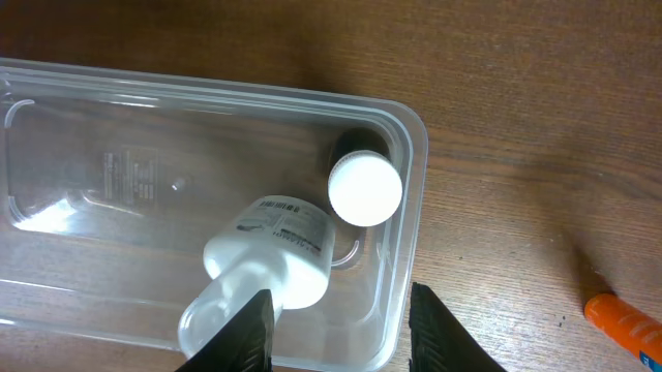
Where is the white bottle at pixel [270, 252] left-right relative to the gripper fingers, and how far?
Left by 2.6 centimeters
How much reach is still needed along the approach axis to get level with the orange bottle at pixel [628, 326]?
9.0 centimeters
how far till the fingertips are even with the white bottle at pixel [270, 252]
5.5 centimeters
Relative to my gripper, is the orange bottle at pixel [628, 326] on the left or the right?
Right
